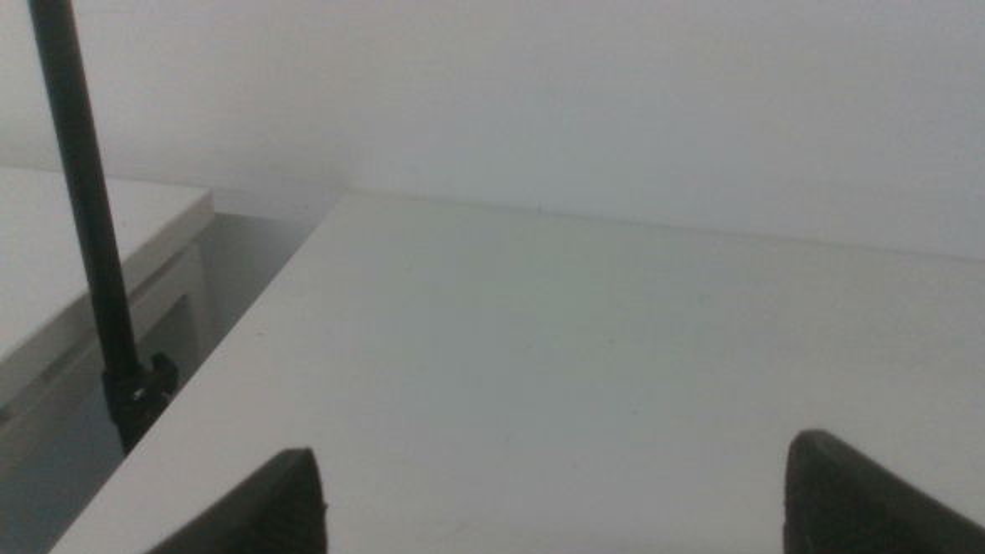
Along the gripper's forward direction, how far do the fingertips have left to the black pole @ (139, 387) (m)? Just the number.
Answer: 0.311
Which way to the black pole @ (139, 387) from the tool tip, left or right?
Answer: left
